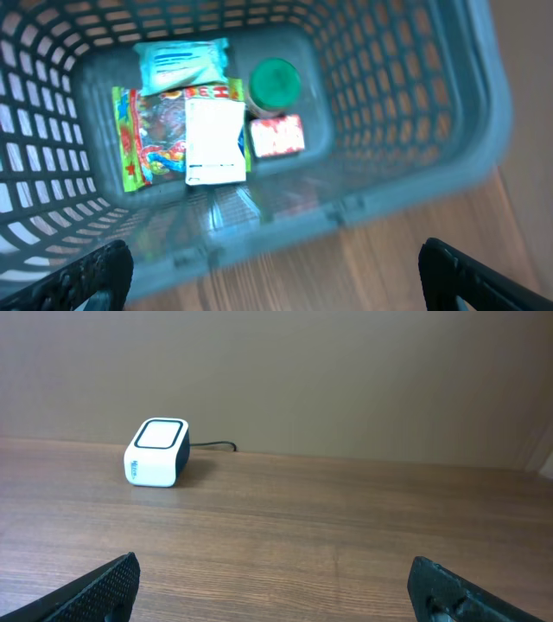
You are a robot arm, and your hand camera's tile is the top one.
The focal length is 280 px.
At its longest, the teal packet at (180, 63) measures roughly 11.6 centimetres.
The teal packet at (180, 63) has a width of 6.2 centimetres.
